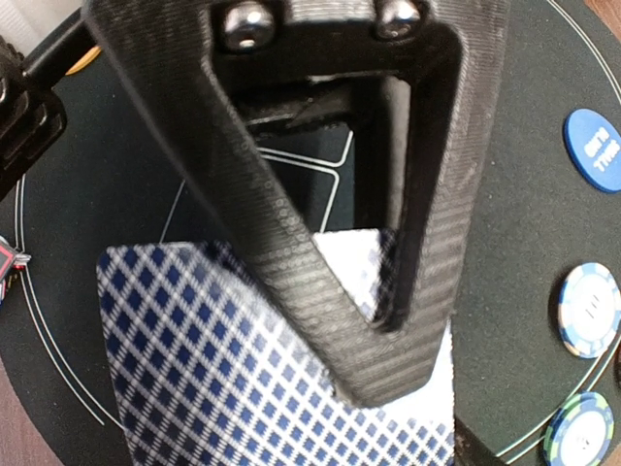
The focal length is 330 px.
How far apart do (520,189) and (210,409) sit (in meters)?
0.143

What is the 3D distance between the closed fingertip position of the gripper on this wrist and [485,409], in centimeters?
6.8

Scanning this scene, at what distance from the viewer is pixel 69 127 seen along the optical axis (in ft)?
0.487

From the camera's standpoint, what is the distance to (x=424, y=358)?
55mm

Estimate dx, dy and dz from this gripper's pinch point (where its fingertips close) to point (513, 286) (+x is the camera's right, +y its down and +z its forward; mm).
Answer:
(79, -35, 24)

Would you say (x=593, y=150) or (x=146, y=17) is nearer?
(x=146, y=17)

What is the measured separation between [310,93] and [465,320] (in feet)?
0.324

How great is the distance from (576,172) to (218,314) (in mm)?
170

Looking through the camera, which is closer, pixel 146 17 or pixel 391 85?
pixel 146 17

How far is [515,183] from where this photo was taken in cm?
12.6

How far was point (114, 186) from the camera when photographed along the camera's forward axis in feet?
0.448

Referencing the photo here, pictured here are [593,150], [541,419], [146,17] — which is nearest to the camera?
[146,17]

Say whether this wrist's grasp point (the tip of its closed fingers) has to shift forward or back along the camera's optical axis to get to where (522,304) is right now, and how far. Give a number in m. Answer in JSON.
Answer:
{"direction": "forward", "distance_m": 0.022}

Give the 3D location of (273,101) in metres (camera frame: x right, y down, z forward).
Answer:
(-0.010, -0.031, 0.066)

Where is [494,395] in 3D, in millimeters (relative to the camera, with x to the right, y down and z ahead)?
(70, 61, 108)

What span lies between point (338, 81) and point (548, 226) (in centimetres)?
11.5

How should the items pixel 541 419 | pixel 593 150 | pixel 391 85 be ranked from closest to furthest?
pixel 391 85, pixel 541 419, pixel 593 150

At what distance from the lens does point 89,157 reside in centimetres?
14.2

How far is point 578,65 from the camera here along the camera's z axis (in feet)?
0.462

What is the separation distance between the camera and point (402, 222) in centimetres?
5.7

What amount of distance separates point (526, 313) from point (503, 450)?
0.059 m

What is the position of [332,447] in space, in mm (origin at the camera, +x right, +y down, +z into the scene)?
(2, 38, 53)

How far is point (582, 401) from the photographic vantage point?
0.099 m

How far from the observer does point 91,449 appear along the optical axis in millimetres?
110

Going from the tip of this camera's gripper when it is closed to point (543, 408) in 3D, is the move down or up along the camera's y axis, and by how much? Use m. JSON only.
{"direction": "down", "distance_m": 0.018}

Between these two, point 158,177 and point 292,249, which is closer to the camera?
point 292,249

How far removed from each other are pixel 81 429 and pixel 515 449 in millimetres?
198
